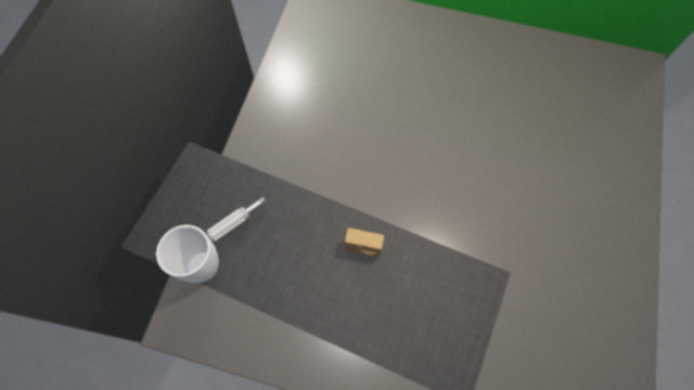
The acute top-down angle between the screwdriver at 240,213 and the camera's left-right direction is 38 deg.
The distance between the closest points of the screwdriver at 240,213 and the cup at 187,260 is 16mm.
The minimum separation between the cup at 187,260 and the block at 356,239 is 208mm.
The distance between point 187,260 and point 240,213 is 118mm.
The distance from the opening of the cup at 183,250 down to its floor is 102mm.
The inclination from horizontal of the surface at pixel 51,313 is 90 deg.
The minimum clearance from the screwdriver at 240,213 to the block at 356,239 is 162mm.
